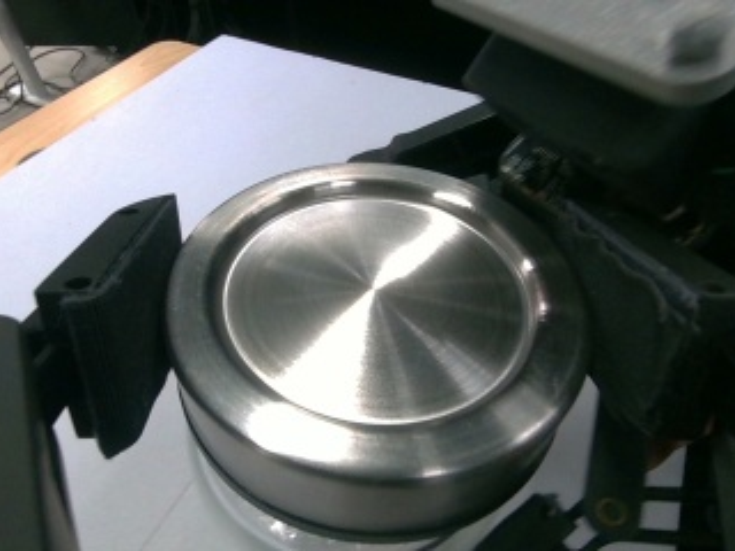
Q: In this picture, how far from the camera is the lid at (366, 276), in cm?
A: It's 9.0 cm away.
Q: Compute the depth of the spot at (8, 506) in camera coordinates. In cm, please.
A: Looks like 4.5 cm.
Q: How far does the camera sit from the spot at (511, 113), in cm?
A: 9.3 cm or so.
